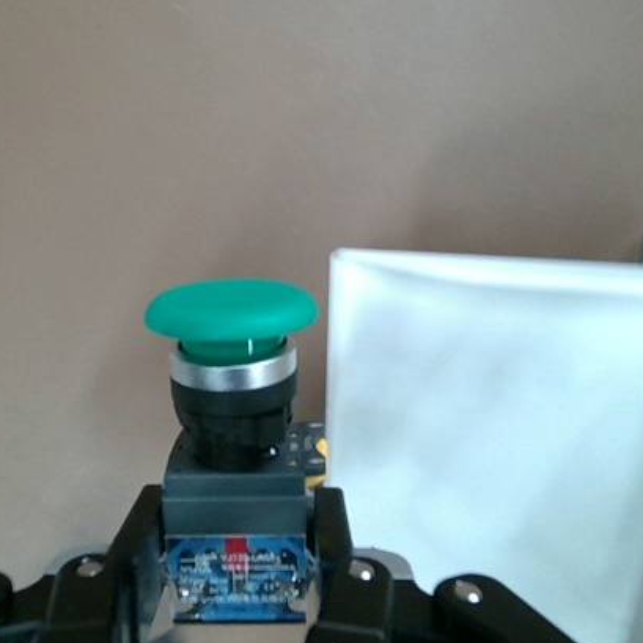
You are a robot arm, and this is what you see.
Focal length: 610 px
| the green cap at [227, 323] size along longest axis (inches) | 1.5 |
